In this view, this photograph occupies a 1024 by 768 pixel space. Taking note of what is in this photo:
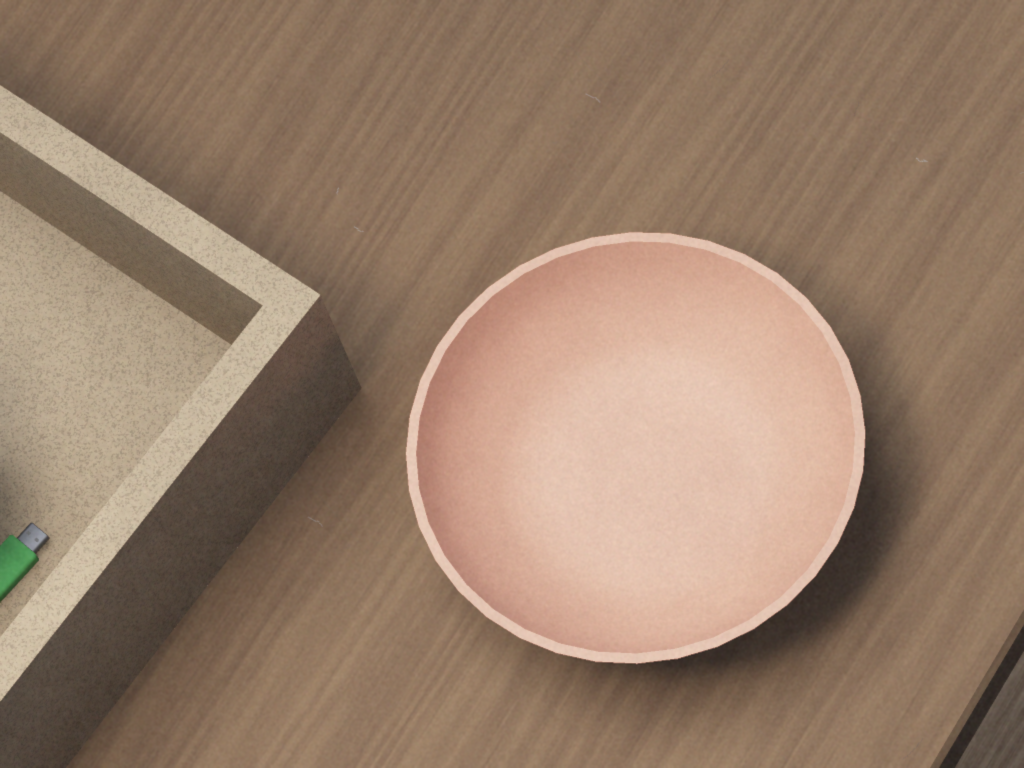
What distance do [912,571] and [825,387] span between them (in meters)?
0.06

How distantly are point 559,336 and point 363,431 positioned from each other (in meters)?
0.07

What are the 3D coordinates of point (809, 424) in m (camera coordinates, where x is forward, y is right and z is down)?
(1.153, 0.090, 0.012)

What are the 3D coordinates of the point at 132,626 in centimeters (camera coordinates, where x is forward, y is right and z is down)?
(114.2, -11.4, 7.3)

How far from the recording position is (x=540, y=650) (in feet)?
3.79

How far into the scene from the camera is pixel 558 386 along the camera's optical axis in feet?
3.87

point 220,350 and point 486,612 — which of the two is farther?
point 220,350

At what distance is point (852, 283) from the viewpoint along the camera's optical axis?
1185mm

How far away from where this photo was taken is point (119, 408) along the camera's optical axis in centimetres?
119.8

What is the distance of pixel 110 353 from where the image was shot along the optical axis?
1205 millimetres

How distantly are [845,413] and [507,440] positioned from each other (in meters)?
0.11

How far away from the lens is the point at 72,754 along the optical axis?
115.8cm

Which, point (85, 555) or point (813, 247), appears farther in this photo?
point (813, 247)

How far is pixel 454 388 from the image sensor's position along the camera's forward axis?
1161 mm

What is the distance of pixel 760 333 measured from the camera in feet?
3.81
